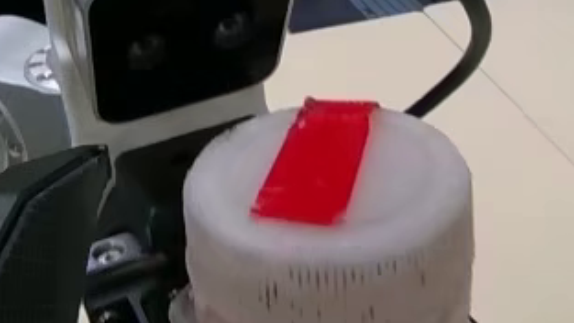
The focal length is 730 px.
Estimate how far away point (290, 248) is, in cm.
8.1
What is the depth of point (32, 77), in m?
0.223
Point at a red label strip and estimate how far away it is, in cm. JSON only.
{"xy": [310, 180], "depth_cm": 9.0}
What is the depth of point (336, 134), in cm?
9.9
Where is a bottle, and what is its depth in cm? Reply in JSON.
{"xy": [321, 305], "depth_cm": 8.1}
